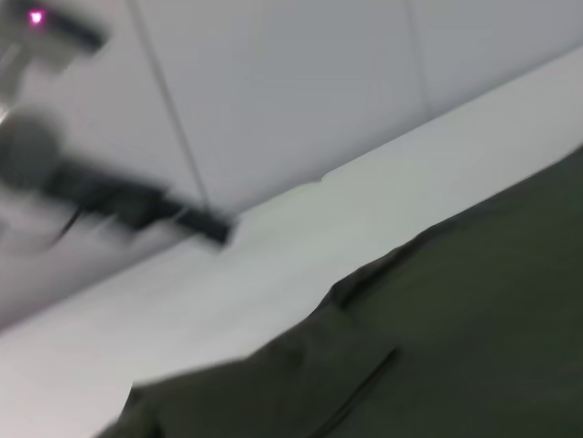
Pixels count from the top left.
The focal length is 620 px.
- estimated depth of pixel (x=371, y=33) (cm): 92.7
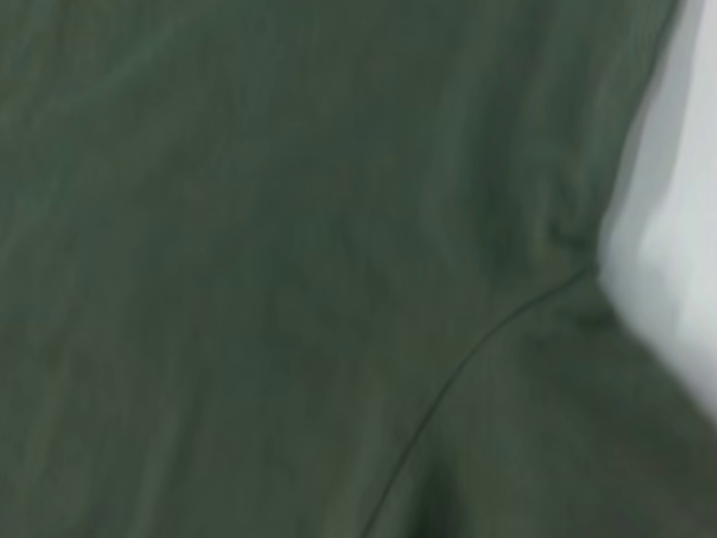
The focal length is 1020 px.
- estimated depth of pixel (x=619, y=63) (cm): 33.0
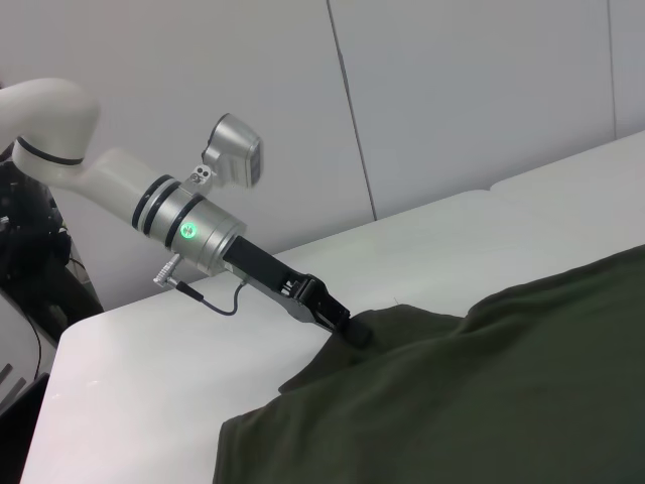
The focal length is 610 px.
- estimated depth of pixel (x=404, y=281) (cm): 68.7
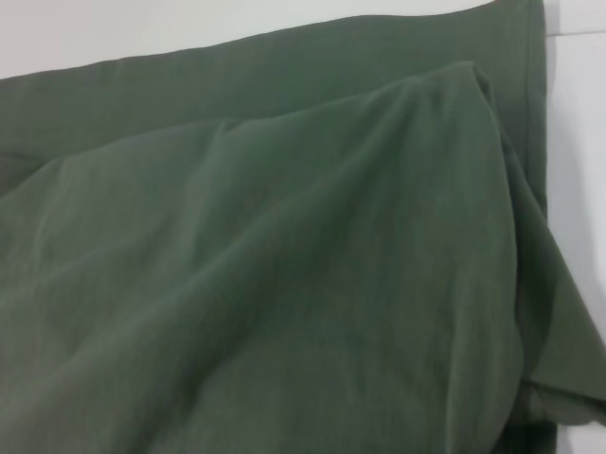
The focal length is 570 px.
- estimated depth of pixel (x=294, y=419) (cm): 22.1
